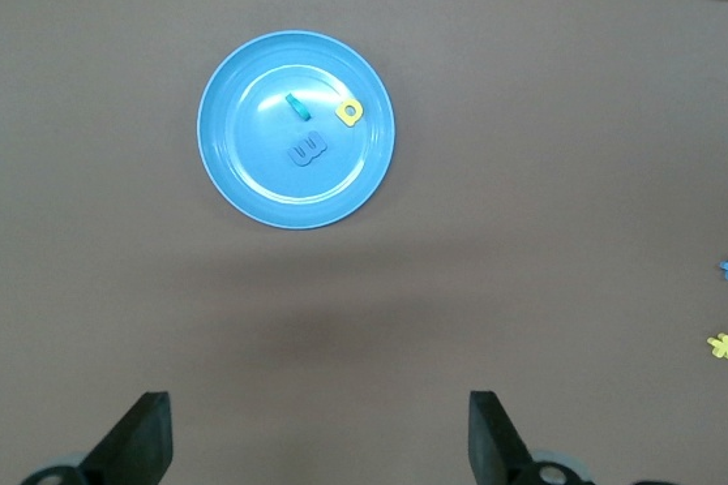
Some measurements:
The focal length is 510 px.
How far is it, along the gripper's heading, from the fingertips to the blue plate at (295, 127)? approximately 14.6 inches
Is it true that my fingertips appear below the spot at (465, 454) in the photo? no
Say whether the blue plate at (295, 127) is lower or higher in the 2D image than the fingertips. higher
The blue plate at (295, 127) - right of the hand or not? no
